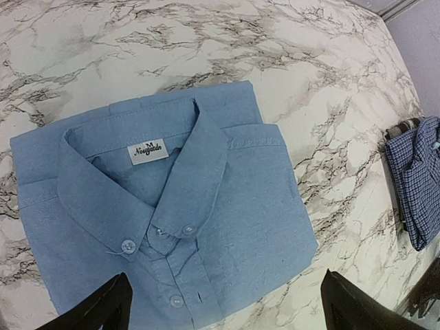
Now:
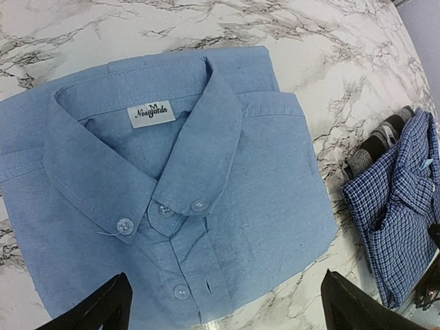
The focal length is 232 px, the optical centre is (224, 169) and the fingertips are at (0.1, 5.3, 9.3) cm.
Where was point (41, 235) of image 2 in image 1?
[56, 254]
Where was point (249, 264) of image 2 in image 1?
[235, 277]
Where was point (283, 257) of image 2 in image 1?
[266, 271]
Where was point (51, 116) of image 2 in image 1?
[63, 155]
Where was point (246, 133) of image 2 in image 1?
[231, 164]
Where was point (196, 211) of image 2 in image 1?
[187, 234]
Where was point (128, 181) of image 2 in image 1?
[130, 209]
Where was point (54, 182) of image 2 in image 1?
[68, 210]
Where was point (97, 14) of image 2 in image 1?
[97, 53]
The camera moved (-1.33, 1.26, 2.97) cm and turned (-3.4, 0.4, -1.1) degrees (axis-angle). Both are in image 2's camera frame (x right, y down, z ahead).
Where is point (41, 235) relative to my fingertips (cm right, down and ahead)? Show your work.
Same point in image 1: (56, 254)
Lens distortion: large, but it mostly cancels out here
With the camera's turn undone = (56, 254) rotated by (3.4, -0.4, 1.1) degrees = (55, 236)
Parallax in x = 55 - 41 = 14 px
Pixels from centre = 55 - 224 = -169 px
Depth = (focal length * move right - pixels from centre * move ahead) / parallax = (232 * (-1.33) - (-169) * 2.97) / 14 = (-308.56 - (-501.93)) / 14 = 193.37 / 14 = 13.8 cm
Right of the camera ≈ -14.4 cm
Down from the camera ≈ 5.2 cm
Offset = (right, down, depth) - fingertips = (-14.4, 5.2, 13.8) - (0.1, 5.3, 9.3) = (-14.5, -0.1, 4.5) cm
Between the fingers? no
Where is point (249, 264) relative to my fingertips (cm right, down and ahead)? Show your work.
Same point in image 1: (235, 277)
Lens distortion: small
With the camera's turn undone = (235, 277) rotated by (3.4, -0.4, 1.1) degrees = (231, 261)
Parallax in x = 231 - 249 = -18 px
Pixels from centre = 231 - 224 = 7 px
Depth = (focal length * move right - pixels from centre * move ahead) / parallax = (232 * (-1.33) - 7 * 2.97) / (-18) = (-308.56 - 20.79) / (-18) = -329.35 / (-18) = 18.3 cm
Right of the camera ≈ 2.1 cm
Down from the camera ≈ 7.9 cm
Offset = (right, down, depth) - fingertips = (2.1, 7.9, 18.3) - (0.1, 5.3, 9.3) = (2.0, 2.6, 9.0) cm
Between the fingers? no
